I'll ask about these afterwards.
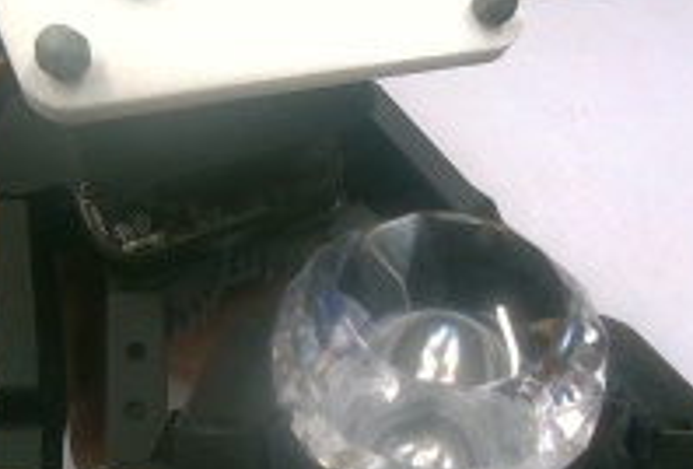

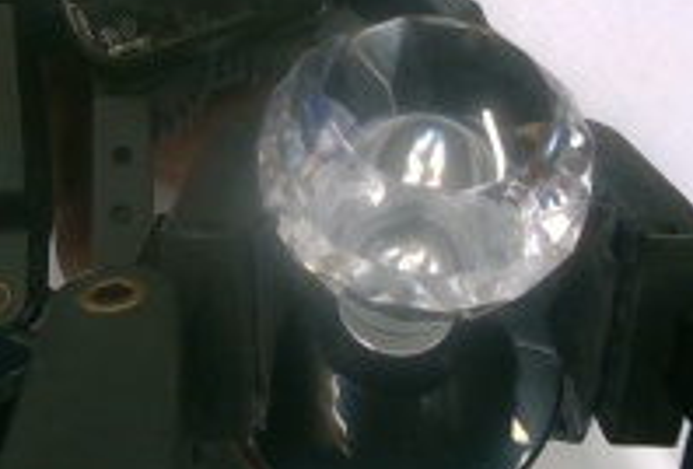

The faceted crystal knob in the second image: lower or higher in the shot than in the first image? higher
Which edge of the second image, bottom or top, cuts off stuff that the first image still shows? top
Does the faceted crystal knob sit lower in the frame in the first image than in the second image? yes
